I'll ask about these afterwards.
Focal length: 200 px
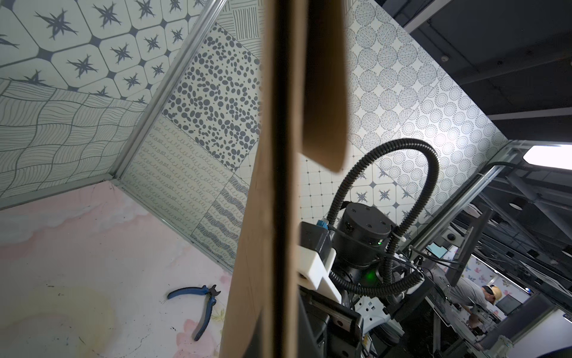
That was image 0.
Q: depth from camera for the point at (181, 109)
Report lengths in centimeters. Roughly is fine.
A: 70
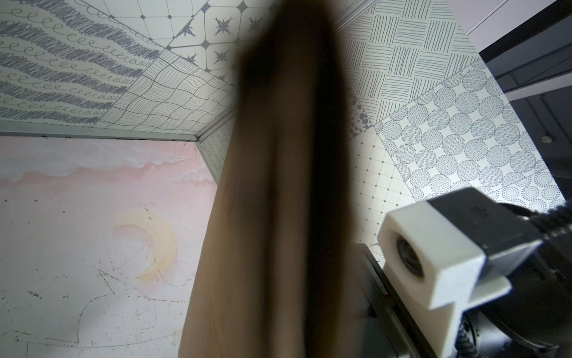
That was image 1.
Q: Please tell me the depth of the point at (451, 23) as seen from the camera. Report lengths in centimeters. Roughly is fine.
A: 60
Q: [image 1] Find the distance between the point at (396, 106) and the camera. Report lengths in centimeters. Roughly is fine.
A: 66
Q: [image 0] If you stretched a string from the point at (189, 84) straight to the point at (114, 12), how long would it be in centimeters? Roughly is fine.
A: 28
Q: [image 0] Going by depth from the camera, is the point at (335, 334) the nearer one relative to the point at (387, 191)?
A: Yes.
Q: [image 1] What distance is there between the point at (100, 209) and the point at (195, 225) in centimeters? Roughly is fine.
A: 23
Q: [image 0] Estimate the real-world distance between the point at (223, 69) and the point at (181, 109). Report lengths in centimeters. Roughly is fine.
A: 20
